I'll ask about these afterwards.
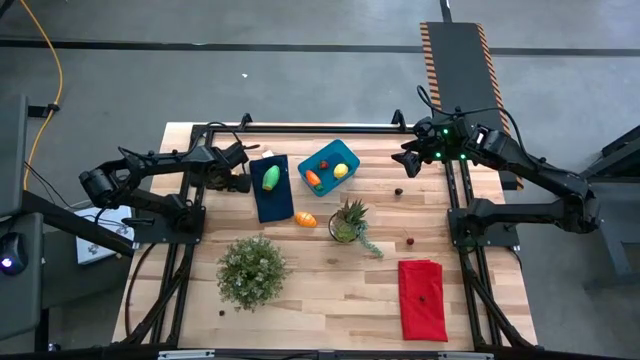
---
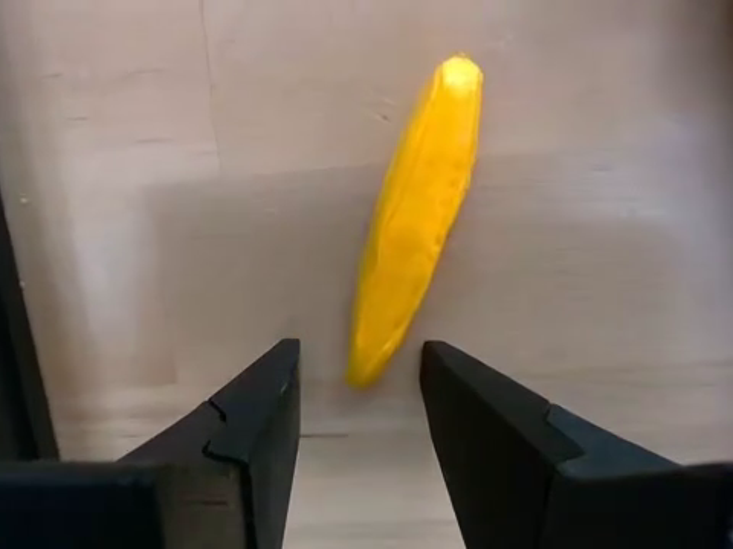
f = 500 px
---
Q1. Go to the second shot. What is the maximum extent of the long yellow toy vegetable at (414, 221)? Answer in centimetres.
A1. 6.9

